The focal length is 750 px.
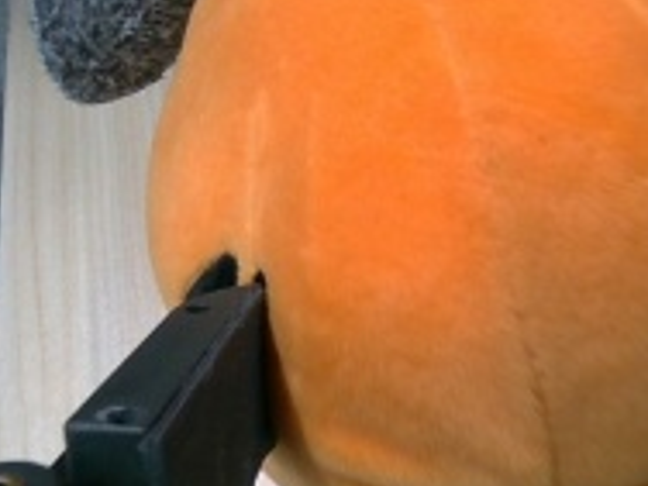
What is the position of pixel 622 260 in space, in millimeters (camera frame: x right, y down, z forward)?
(33, 2, 78)

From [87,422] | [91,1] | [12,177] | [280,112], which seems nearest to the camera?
[87,422]

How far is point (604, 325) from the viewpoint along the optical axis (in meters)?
0.079

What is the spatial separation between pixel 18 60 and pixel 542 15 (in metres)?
0.260

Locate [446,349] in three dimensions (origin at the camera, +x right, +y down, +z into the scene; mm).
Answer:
(13, 12, 79)

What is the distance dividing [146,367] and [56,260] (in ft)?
0.565

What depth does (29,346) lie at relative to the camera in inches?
8.61

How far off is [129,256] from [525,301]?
0.173 meters

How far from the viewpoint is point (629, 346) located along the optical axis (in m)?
0.079

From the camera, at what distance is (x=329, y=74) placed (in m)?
0.087

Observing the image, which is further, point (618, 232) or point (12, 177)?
point (12, 177)

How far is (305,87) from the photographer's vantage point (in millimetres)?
89

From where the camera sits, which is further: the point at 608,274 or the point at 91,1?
the point at 91,1

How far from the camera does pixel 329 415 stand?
0.283 ft

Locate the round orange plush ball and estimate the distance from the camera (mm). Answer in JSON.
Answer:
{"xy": [470, 211], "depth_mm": 79}

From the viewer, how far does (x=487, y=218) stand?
78 mm

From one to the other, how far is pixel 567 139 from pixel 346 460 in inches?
1.72

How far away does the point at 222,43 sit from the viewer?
10.0 centimetres
